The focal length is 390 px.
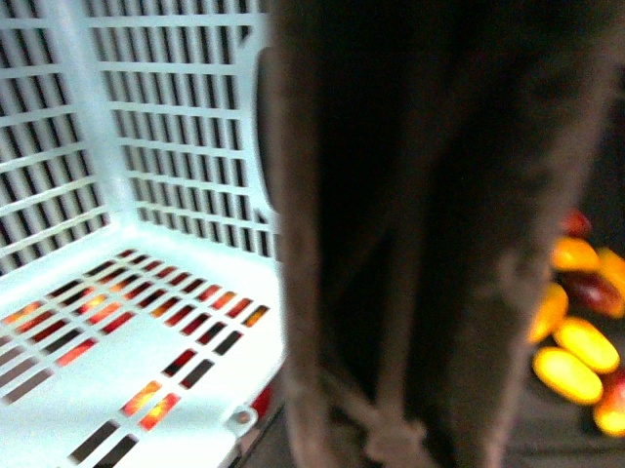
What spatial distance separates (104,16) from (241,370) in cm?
24.7

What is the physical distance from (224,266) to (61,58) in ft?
0.604

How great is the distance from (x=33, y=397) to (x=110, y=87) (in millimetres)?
217

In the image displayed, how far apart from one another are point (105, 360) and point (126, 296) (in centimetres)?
5.4

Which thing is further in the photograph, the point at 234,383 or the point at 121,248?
the point at 121,248

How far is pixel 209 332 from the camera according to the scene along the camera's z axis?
26.1 centimetres

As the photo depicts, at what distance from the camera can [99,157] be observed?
0.304 meters

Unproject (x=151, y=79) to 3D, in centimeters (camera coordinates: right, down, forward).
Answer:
(-11.2, -11.2, 27.0)

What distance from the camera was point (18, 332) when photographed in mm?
262

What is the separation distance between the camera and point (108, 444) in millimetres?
206

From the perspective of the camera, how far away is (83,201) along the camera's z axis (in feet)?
1.028

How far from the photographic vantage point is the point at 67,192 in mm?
301

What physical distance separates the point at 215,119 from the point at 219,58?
0.128 ft

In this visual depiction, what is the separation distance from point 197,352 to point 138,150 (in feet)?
0.547

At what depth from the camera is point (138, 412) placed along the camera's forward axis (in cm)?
21.6

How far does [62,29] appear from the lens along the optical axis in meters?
0.259

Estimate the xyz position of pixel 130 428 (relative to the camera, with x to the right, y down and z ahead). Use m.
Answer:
(-0.100, 0.103, 0.211)

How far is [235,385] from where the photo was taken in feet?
0.751

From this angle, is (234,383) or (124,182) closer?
(234,383)

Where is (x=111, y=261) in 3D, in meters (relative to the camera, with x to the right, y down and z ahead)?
(-0.163, 0.018, 0.316)
